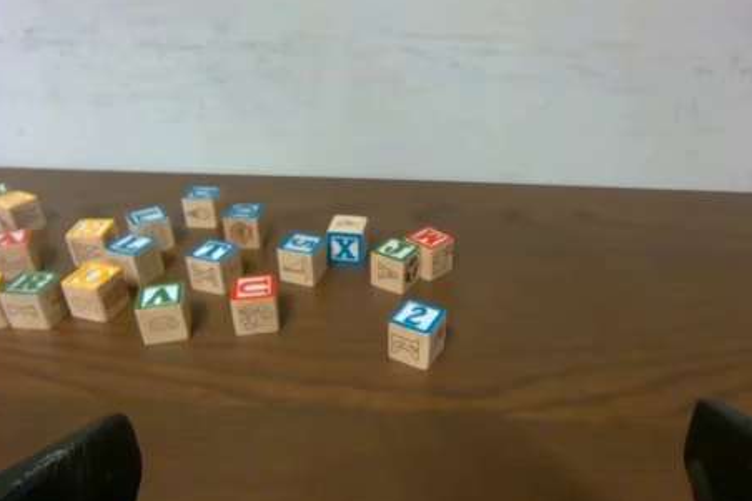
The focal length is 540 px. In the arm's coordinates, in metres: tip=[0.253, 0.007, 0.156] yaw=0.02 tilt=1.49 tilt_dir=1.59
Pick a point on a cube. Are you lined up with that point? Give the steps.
Cube: at (418, 320)
Going straight down, the gripper lands: below the image
Error right in the image ≈ 0.012 m
Error up in the image ≈ 0.220 m
Image right, in the arm's axes = (cos(yaw), sin(yaw)) = (cos(0.02), sin(0.02)) = (1.000, 0.020)
Image up, in the arm's axes = (-sin(yaw), cos(yaw)) = (-0.020, 1.000)
Move = error right × image right + error up × image up = 0.012 × (1.000, 0.020) + 0.220 × (-0.020, 1.000) = (0.008, 0.220) m
Target = tip + move = (0.253, 0.007) + (0.008, 0.220) = (0.261, 0.227) m
Length of the move = √(0.008² + 0.220²) = 0.220 m
Lined up (within 0.02 m)? 0.220 ≥ 0.02, so no
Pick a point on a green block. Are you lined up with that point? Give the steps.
Green block: at (160, 295)
Going straight down, the gripper lands: below the image
Error right in the image ≈ -0.163 m
Error up in the image ≈ 0.242 m
Image right, in the arm's axes = (cos(yaw), sin(yaw)) = (cos(0.02), sin(0.02)) = (1.000, 0.020)
Image up, in the arm's axes = (-sin(yaw), cos(yaw)) = (-0.020, 1.000)
Move = error right × image right + error up × image up = -0.163 × (1.000, 0.020) + 0.242 × (-0.020, 1.000) = (-0.168, 0.239) m
Target = tip + move = (0.253, 0.007) + (-0.168, 0.239) = (0.085, 0.246) m
Length of the move = √((-0.168)² + 0.239²) = 0.292 m
Lined up (within 0.02 m)? 0.292 ≥ 0.02, so no
